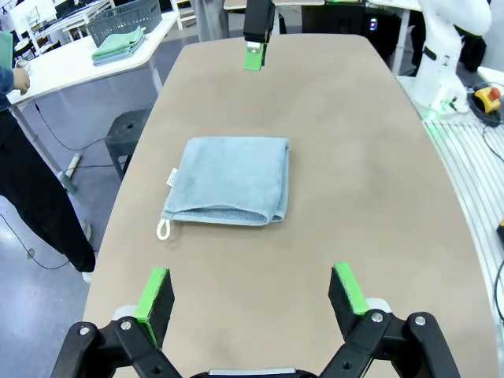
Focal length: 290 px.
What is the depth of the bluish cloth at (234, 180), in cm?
48.8
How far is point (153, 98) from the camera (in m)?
2.30
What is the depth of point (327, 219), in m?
0.41
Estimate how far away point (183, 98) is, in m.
0.64
